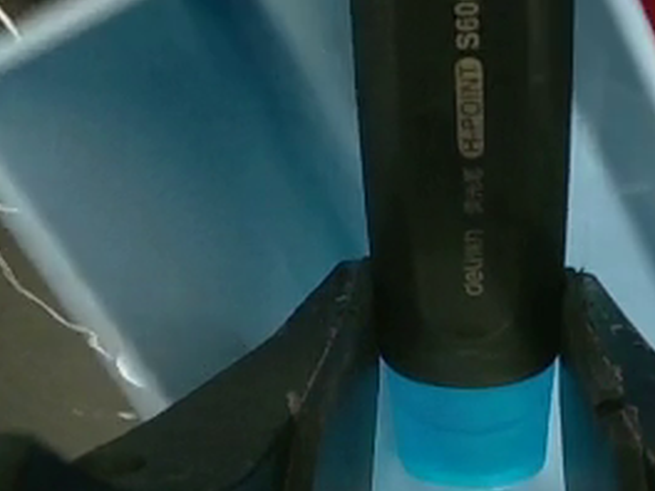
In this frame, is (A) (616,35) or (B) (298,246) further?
(B) (298,246)

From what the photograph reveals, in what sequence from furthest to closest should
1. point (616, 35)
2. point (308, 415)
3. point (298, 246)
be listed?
point (298, 246) > point (616, 35) > point (308, 415)

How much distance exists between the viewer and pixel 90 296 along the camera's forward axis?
8.05 inches

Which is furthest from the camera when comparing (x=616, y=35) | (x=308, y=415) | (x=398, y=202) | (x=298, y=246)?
(x=298, y=246)

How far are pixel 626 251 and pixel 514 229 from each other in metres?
0.071

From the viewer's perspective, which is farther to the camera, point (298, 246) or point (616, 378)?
point (298, 246)

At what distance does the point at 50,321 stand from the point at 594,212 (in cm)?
11.1

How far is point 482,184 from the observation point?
4.52 inches

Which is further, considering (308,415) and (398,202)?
(398,202)

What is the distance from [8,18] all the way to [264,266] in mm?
65

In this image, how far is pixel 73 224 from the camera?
0.646 ft

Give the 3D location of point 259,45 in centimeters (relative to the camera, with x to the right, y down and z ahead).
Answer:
(-1.2, -3.6, 17.5)

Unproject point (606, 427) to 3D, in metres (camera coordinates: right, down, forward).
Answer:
(0.025, 0.016, 0.084)

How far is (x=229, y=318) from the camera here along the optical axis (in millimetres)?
201

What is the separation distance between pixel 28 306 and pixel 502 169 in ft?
0.410

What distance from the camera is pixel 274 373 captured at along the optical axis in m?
0.102

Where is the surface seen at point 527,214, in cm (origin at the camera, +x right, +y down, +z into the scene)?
(2.4, -0.4, 11.6)

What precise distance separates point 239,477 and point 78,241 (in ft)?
0.444

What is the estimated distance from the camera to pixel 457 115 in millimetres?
111

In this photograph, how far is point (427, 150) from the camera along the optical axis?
114mm

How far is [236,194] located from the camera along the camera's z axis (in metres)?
0.189

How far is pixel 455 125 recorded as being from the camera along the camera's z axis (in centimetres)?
11.2
